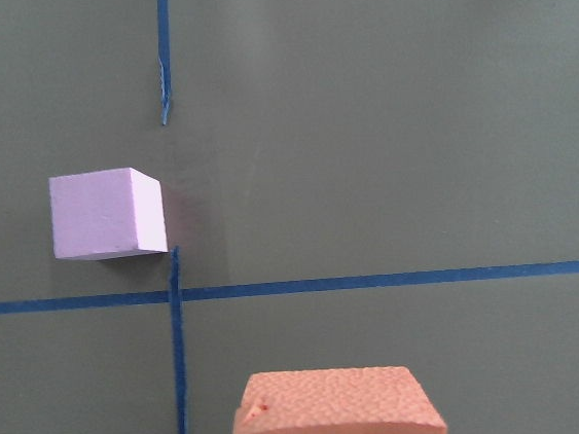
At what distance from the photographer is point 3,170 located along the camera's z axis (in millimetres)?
423

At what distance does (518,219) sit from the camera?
386mm

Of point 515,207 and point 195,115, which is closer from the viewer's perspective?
point 515,207

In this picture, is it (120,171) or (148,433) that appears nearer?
(120,171)

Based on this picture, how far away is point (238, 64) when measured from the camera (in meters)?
0.418

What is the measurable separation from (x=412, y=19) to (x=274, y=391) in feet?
1.206

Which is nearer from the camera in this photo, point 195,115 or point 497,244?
point 497,244

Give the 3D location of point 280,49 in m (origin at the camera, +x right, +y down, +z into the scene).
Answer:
(-0.008, -0.147, 0.416)

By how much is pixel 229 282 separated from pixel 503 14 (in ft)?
1.075

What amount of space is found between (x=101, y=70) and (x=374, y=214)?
27.2 centimetres

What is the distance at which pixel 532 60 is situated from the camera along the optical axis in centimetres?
39.9

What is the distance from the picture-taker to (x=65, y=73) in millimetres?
429

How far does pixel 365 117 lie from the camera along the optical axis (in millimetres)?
405

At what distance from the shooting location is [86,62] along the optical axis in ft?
1.406

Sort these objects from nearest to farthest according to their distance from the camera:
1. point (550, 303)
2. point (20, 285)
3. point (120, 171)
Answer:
point (120, 171), point (550, 303), point (20, 285)

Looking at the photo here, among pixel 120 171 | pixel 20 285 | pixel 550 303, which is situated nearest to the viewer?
pixel 120 171

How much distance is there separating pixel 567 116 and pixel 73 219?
401mm

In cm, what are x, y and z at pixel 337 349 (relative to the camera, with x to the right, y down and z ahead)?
(3.9, 10.6, 38.5)

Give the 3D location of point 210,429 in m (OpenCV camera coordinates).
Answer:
(-0.063, 0.170, 0.386)

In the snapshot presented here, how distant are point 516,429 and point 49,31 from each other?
52.1 cm

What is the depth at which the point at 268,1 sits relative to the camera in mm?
422

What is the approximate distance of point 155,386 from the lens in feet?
1.289

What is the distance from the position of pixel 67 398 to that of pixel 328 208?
0.869ft
